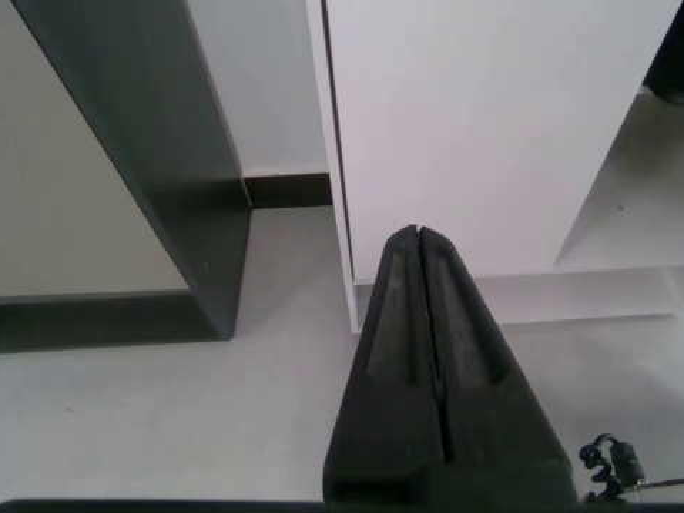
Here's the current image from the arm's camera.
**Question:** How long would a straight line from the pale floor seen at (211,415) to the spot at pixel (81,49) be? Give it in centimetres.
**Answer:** 35.7 centimetres

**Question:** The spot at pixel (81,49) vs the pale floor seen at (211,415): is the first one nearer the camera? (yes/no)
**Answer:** yes

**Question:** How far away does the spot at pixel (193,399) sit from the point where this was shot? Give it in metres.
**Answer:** 0.508 metres

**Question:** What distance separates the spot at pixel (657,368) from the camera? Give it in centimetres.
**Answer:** 48.2 centimetres

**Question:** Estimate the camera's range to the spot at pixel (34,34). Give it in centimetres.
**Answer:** 26.3 centimetres

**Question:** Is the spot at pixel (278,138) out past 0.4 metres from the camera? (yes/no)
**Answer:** yes

